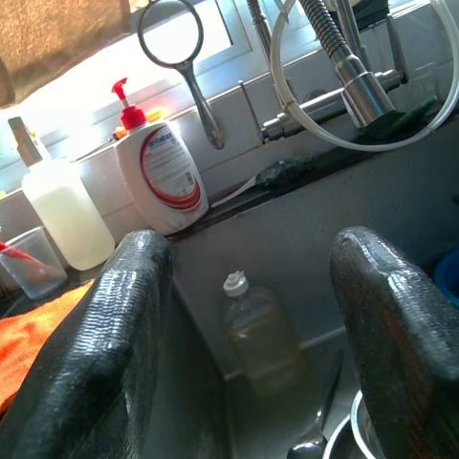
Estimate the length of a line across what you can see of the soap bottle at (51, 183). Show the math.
True span ≈ 19.9 cm
Edges: (18, 118), (94, 266)
Apparent span = sqrt((94 - 18)^2 + (266 - 118)^2) = 166 px
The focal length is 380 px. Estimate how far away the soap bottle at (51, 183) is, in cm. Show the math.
Distance from the camera = focal length * true span / apparent span = 380 * 19.9 / 166 = 45.6 cm
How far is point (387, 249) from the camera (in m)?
0.081
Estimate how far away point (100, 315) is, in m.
0.063
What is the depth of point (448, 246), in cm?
49.2
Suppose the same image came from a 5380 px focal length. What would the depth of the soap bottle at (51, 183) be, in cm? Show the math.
Distance from the camera = focal length * true span / apparent span = 5380 * 19.9 / 166 = 645.0 cm
